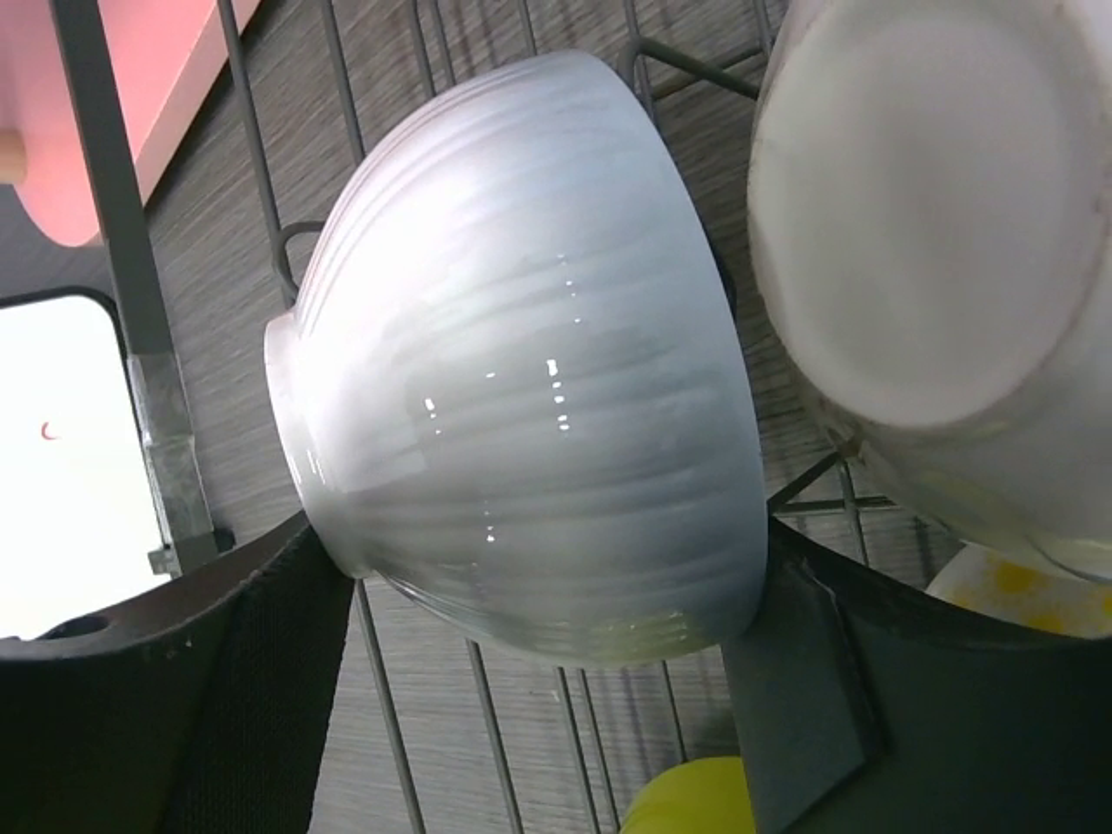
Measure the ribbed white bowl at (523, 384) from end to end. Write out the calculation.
Physical span ≈ 8.8 cm
Edges: (432, 100), (583, 666)
Apparent span = sqrt((583 - 432)^2 + (666 - 100)^2) = 586 px
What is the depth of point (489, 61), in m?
0.222
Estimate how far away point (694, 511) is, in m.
0.088
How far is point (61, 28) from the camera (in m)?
0.150
